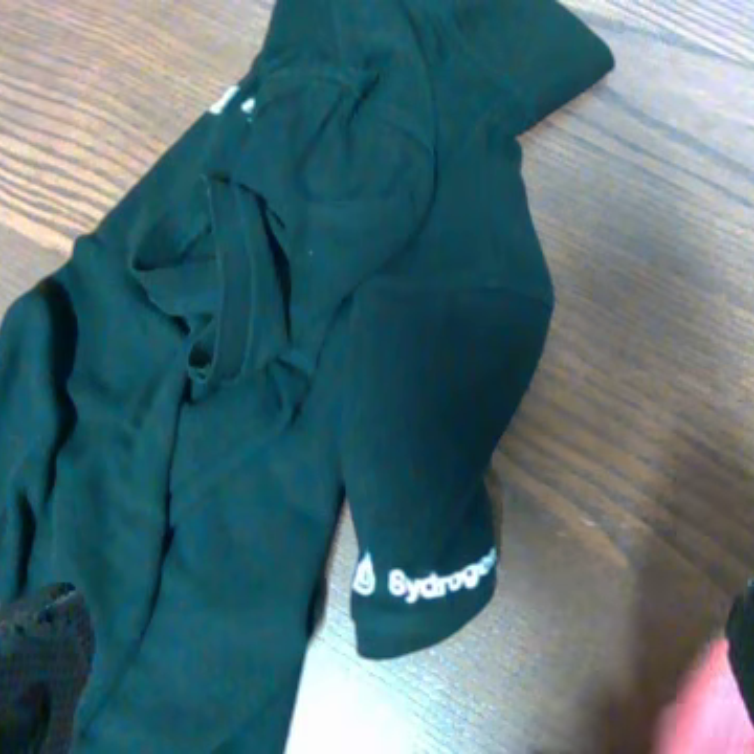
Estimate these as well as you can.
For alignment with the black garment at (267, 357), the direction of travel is left.
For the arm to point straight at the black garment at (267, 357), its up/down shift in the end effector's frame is 2.0 inches down.
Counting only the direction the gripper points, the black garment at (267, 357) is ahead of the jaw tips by 7.9 inches.
